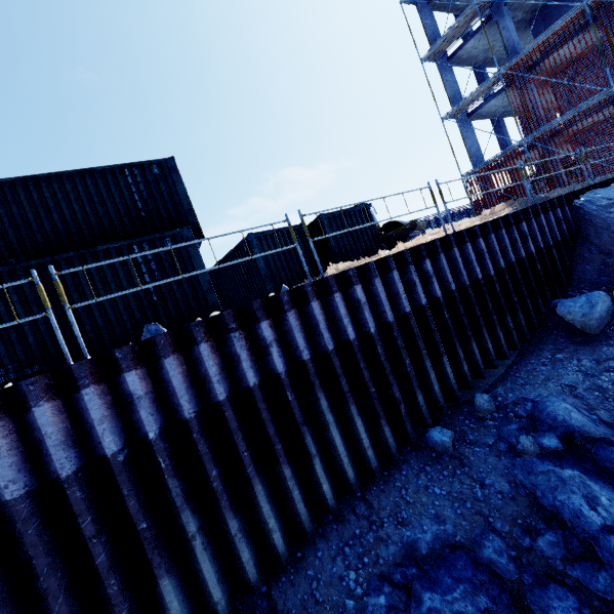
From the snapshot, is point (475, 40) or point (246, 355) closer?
point (246, 355)

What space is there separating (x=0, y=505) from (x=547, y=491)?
23.5 ft

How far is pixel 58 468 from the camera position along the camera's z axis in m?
3.94

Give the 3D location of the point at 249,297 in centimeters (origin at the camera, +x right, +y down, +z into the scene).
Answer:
(-223, -35, 1292)

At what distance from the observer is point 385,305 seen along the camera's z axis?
6.44 m

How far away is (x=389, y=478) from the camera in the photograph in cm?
573

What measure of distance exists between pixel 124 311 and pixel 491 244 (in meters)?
9.13

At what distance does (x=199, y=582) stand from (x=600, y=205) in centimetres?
1388

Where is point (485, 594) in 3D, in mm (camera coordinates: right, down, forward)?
(2295, 3687, 4121)

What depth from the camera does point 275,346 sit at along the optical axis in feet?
17.5

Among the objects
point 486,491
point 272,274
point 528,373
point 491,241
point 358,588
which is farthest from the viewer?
point 272,274

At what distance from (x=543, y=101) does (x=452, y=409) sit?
29.4m

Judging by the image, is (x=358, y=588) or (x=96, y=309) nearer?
(x=358, y=588)

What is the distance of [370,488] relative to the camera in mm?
5625

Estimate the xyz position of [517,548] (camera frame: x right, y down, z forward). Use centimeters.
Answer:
(291, 335, 444)

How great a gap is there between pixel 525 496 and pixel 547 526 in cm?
42

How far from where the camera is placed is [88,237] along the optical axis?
8901 millimetres

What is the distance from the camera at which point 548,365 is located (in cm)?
711

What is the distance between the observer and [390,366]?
250 inches

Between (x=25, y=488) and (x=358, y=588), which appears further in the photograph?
(x=358, y=588)

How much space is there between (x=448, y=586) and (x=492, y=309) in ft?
18.8

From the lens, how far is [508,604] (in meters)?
4.01

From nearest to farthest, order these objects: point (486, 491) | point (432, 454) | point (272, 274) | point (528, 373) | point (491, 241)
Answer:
point (486, 491), point (432, 454), point (528, 373), point (491, 241), point (272, 274)
